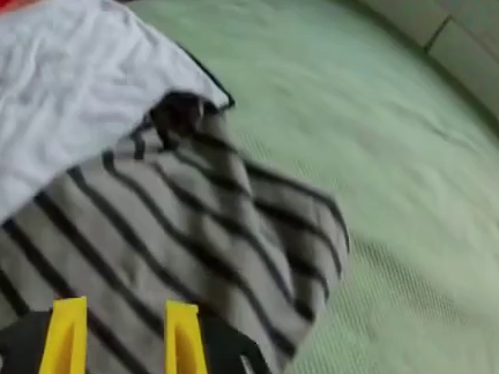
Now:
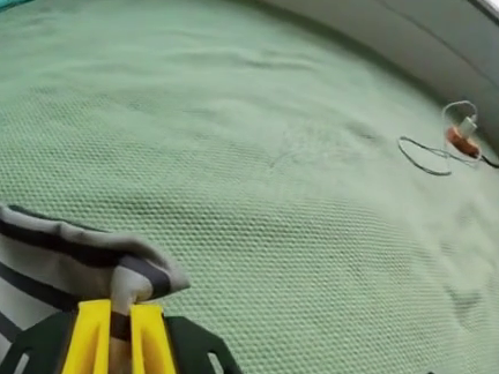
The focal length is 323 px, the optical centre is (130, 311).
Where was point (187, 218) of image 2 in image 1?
[404, 278]
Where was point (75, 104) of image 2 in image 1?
[311, 119]
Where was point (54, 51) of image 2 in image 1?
[273, 46]
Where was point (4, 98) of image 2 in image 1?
[240, 80]
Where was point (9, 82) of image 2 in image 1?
[237, 63]
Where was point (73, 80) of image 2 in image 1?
[302, 89]
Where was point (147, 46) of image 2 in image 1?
[356, 78]
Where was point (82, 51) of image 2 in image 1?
[301, 58]
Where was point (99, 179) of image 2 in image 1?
[342, 211]
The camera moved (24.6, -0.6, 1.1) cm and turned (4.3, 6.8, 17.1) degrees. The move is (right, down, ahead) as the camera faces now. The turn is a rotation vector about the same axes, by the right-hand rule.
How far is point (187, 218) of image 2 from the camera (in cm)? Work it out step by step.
Same point in image 1: (404, 278)
Lens distortion: too large to triangulate
Depth ≈ 40.1 cm
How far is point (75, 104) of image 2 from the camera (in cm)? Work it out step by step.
Same point in image 1: (311, 119)
Lens distortion: too large to triangulate
Depth ≈ 49.1 cm
